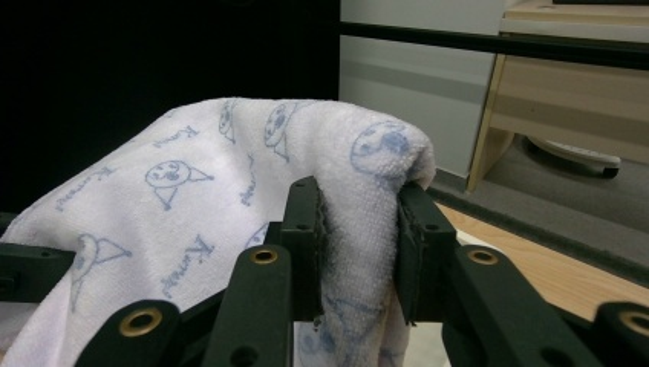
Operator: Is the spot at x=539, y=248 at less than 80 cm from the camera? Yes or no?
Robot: yes
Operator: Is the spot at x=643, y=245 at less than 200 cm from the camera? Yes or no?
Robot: yes
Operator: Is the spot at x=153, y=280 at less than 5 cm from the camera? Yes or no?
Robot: no
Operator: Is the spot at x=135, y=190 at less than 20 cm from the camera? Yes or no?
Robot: yes
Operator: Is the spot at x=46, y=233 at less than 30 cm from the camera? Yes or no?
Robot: yes
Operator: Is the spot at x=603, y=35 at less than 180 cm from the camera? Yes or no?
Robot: yes
